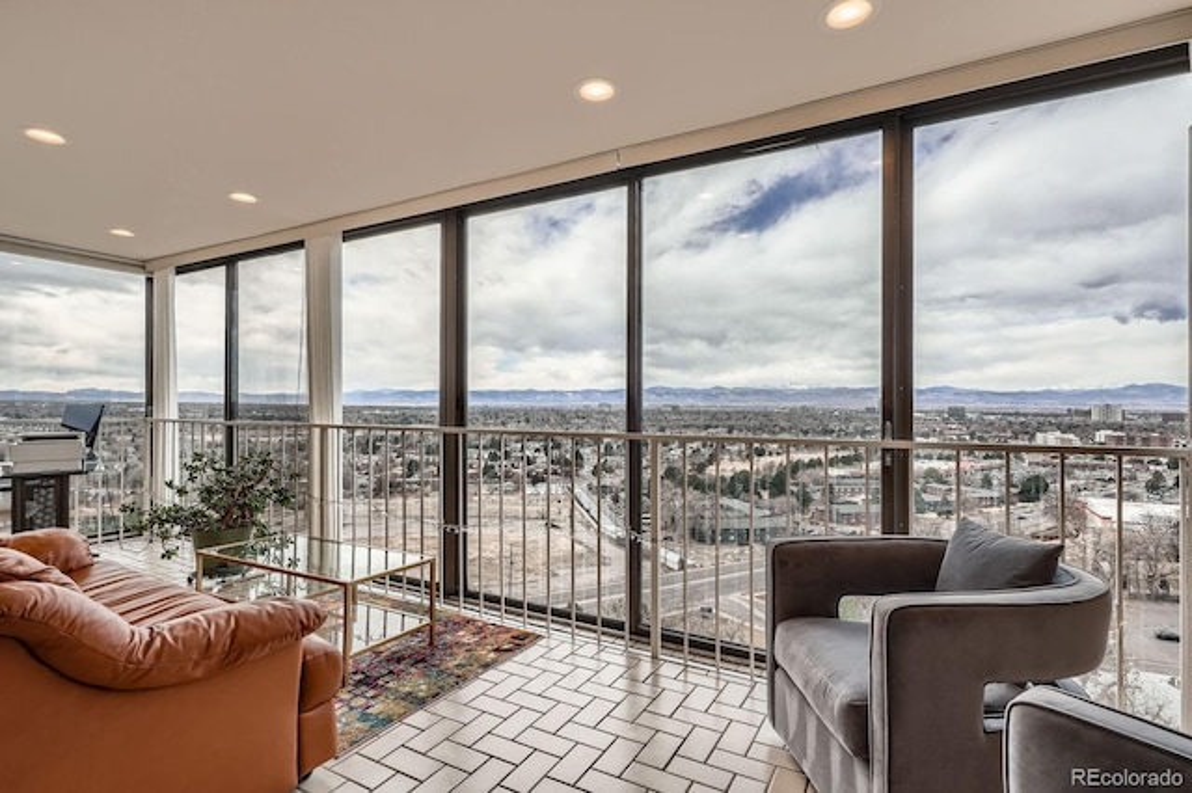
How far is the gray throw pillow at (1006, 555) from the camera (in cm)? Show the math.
Edges: (944, 553), (1062, 553)
True size ≈ 32.5 cm
Apparent size = 1062 - 944 = 118 px
Focal length ≈ 590 px
Depth = focal length * true size / apparent size = 590 * 32.5 / 118 = 162.5 cm
